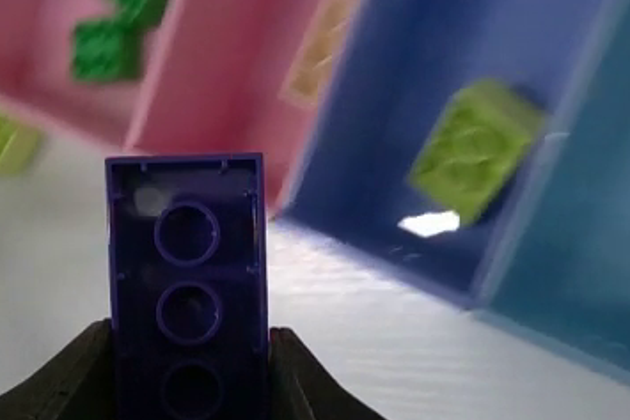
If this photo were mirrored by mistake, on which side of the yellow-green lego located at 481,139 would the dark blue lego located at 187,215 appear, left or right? Right
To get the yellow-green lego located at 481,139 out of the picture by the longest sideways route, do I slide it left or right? Left
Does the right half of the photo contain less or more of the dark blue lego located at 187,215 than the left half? Less
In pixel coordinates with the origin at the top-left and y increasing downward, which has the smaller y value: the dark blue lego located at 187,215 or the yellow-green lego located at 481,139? The yellow-green lego
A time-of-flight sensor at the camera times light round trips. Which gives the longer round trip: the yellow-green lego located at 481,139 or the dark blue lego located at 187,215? The yellow-green lego
